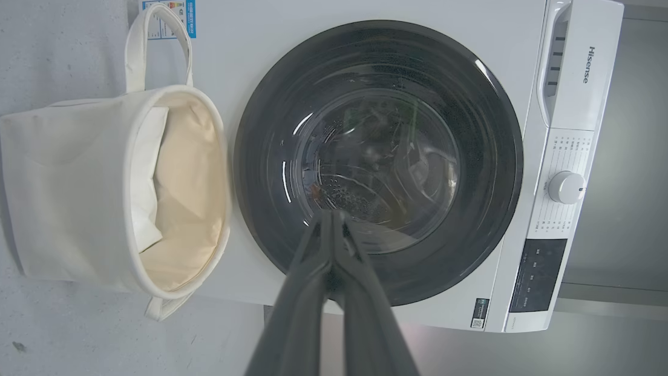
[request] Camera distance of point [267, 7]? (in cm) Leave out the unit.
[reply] 47.9
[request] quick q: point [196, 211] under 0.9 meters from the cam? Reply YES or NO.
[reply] YES
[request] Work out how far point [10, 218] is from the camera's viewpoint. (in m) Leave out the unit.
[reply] 0.347
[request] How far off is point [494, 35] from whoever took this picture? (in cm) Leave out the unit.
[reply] 43.7
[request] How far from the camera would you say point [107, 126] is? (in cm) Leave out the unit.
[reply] 28.7
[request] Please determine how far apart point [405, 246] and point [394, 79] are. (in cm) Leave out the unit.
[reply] 28.6
